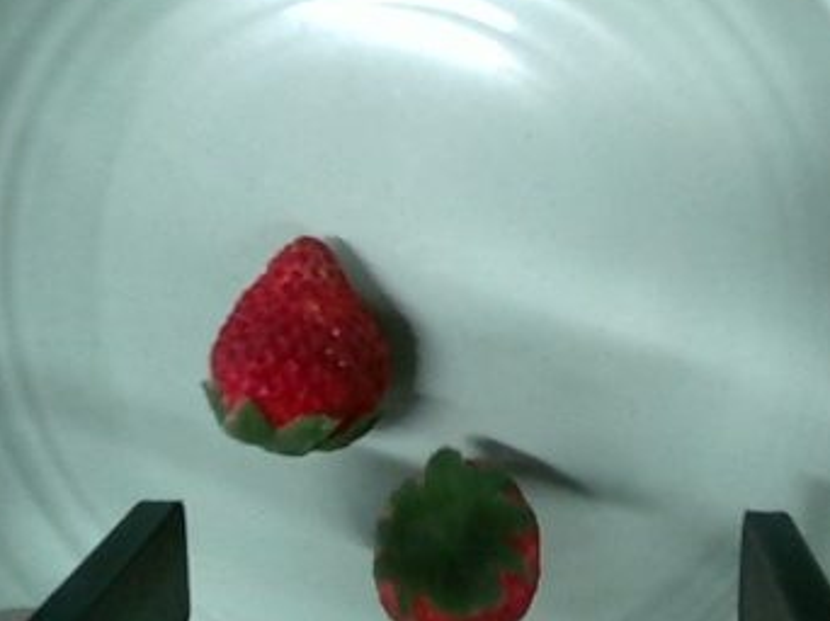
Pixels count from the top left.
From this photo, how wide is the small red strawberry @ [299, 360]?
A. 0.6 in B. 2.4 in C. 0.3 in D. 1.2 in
D
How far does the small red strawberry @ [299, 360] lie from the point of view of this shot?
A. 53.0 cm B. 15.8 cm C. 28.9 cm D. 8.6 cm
B
